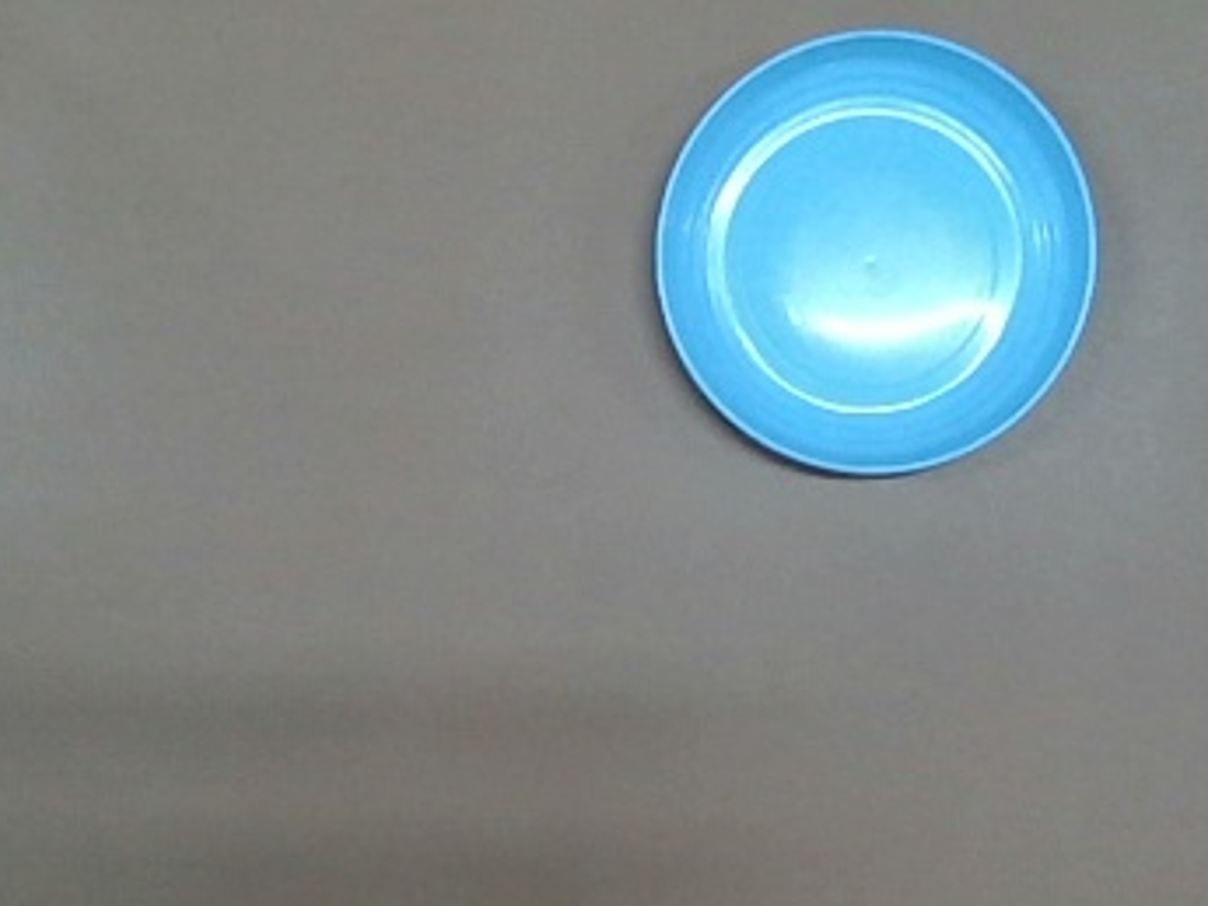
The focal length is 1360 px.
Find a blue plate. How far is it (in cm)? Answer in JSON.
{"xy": [877, 246], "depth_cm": 62.6}
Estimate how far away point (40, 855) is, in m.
0.67
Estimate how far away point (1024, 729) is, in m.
0.65
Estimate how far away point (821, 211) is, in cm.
62.5
